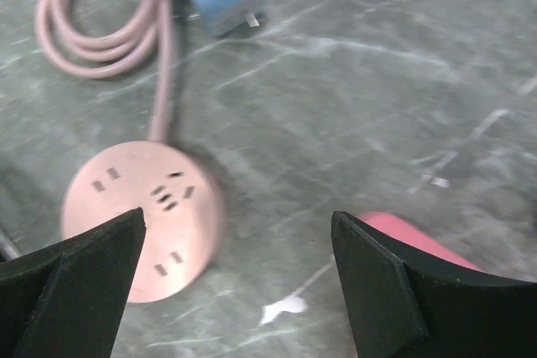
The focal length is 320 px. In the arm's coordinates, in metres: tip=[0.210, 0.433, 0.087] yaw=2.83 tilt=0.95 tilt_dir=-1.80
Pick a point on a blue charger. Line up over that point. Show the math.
Blue charger: pixel (225, 14)
Going straight down, the gripper lands at: (255, 213)
Offset right in the picture ≈ -0.016 m
Offset up in the picture ≈ 0.128 m
Picture right, in the arm's axes = (cos(yaw), sin(yaw)) = (cos(2.83), sin(2.83)) = (-0.952, 0.307)
Picture up, in the arm's axes = (-sin(yaw), cos(yaw)) = (-0.307, -0.952)
Move = offset right × picture right + offset up × picture up = -0.016 × (-0.952, 0.307) + 0.128 × (-0.307, -0.952) = (-0.024, -0.127) m
New position = tip + move = (0.210, 0.433) + (-0.024, -0.127) = (0.186, 0.306) m
Length of the move = √((-0.024)² + (-0.127)²) = 0.129 m
Already lined up (within 0.02 m)? 0.129 ≥ 0.02, so no
